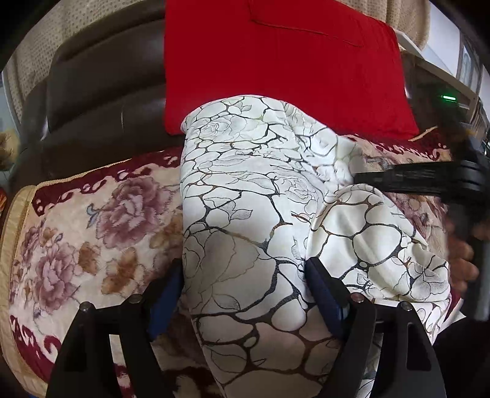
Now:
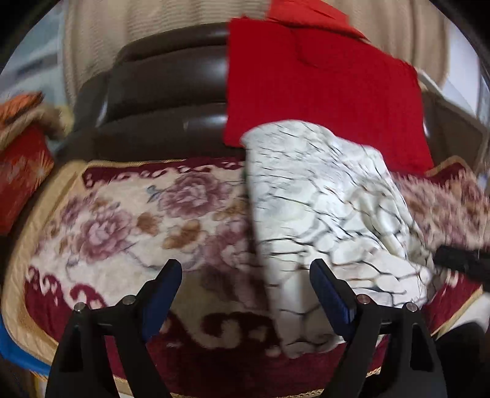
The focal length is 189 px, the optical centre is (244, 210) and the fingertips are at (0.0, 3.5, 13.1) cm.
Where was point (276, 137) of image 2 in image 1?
[221, 121]
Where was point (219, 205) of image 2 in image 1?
[157, 223]
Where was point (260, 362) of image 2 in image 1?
out of view
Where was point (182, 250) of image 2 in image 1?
[121, 294]
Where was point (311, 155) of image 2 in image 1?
[269, 145]
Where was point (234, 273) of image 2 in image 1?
[177, 323]
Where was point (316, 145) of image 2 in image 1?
[276, 131]
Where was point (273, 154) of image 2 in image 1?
[215, 147]
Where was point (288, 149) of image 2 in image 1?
[236, 138]
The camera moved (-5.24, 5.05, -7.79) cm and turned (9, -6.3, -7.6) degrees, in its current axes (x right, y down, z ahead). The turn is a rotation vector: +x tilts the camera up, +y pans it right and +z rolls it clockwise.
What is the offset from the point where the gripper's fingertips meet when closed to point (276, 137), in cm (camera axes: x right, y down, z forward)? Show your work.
Match in image 1: (221, 121)
Lens distortion: too large to triangulate
Depth by eye: about 30.5 cm
Right of the camera: about 5.6 cm
Down from the camera: about -12.7 cm
From the fingertips = (right, down, depth) - fingertips = (5.6, -12.7, 30.5) - (0.0, 3.5, 13.1) = (5.6, -16.2, 17.4) cm
Between the fingers? no
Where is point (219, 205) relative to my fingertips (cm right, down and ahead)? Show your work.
Match in image 1: (157, 223)
Lens distortion: too large to triangulate
Depth by eye: about 31.8 cm
Right of the camera = (x - centre x) * depth / focal length = (219 - 244) * 31.8 / 189 = -4.2 cm
Down from the camera = (y - centre y) * depth / focal length = (205 - 210) * 31.8 / 189 = -0.8 cm
From the fingertips = (right, down, depth) - fingertips = (-4.2, -0.8, 31.8) - (0.0, 3.5, 13.1) = (-4.2, -4.3, 18.7) cm
Between the fingers? no
